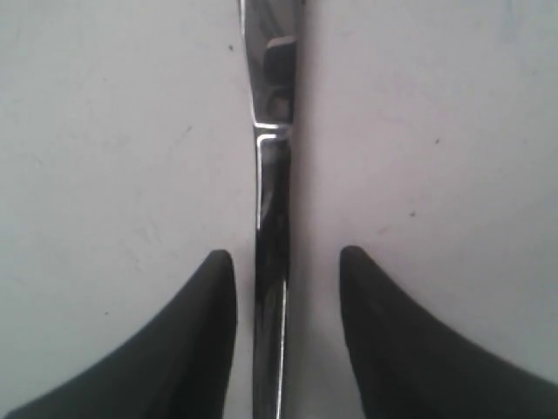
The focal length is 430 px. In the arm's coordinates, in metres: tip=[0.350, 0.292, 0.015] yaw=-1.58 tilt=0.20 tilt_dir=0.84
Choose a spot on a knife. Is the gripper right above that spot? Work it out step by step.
Knife: at (272, 175)
Spot straight below the gripper: (278, 297)
Offset right in the image ≈ -0.002 m
Offset up in the image ≈ 0.036 m
Image right, in the arm's axes = (cos(yaw), sin(yaw)) = (cos(-1.58), sin(-1.58)) = (-0.009, -1.000)
Image up, in the arm's axes = (-sin(yaw), cos(yaw)) = (1.000, -0.009)
Move = offset right × image right + offset up × image up = -0.002 × (-0.009, -1.000) + 0.036 × (1.000, -0.009) = (0.036, 0.002) m
Target = tip + move = (0.350, 0.292) + (0.036, 0.002) = (0.386, 0.294) m
Distance to move = √(0.036² + 0.002²) = 0.036 m
Lined up (within 0.02 m)? 0.036 ≥ 0.02, so no
